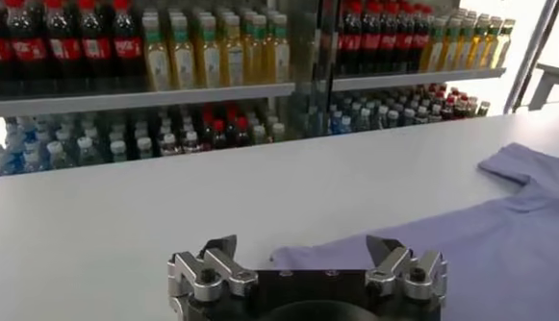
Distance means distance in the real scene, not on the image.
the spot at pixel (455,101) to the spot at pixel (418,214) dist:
1199 millimetres.
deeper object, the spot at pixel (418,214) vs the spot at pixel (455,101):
The spot at pixel (455,101).
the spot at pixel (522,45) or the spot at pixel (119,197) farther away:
The spot at pixel (522,45).
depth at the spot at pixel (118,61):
845 millimetres.
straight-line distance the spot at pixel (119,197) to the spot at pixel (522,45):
2318 millimetres.
